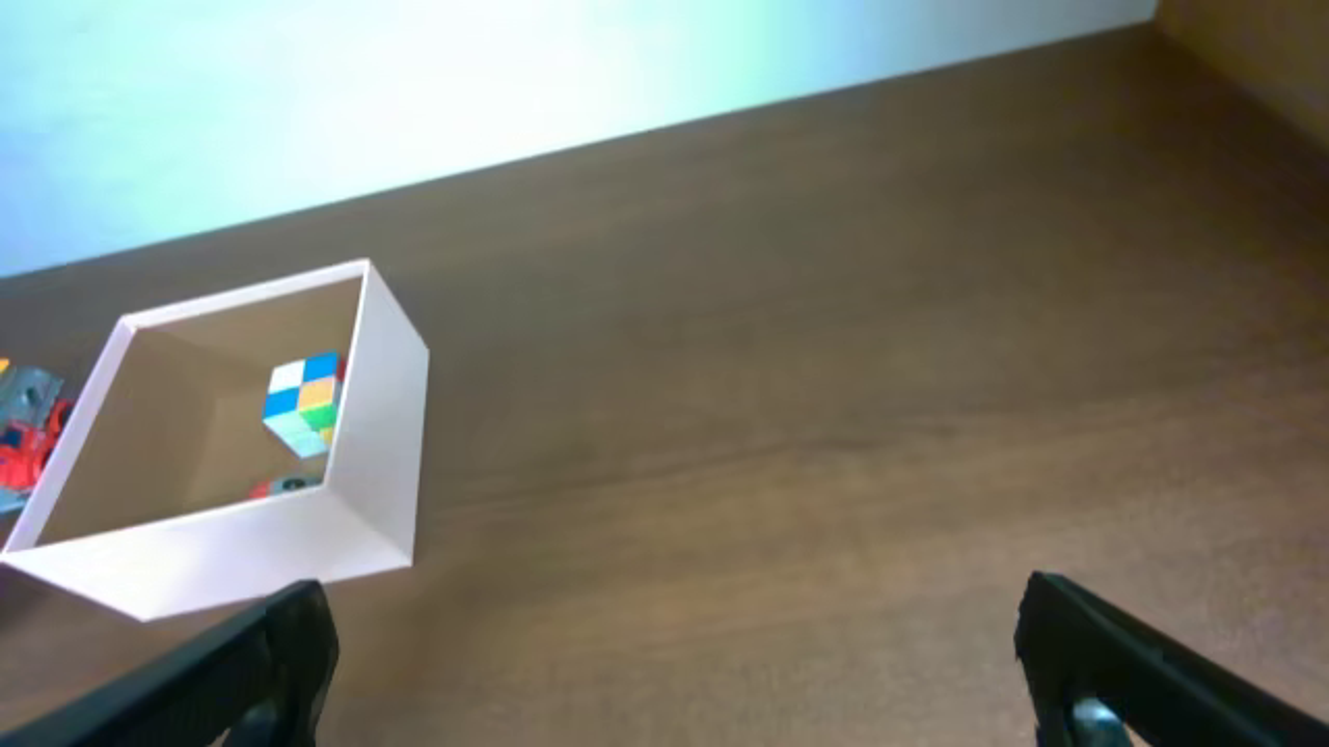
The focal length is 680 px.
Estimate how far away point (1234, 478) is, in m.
0.380
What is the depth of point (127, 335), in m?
0.472
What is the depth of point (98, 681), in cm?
41.6
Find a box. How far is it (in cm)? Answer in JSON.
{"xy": [146, 532], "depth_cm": 35.6}
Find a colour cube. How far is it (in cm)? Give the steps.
Location: (302, 386)
Opposite edges: (294, 450), (309, 358)
Size in the image = sqrt((309 - 294)^2 + (450 - 358)^2) = 93 px
True size ≈ 6.7 cm
Distance from the camera = focal length * true size / size in the image = 680 * 6.7 / 93 = 49.0 cm
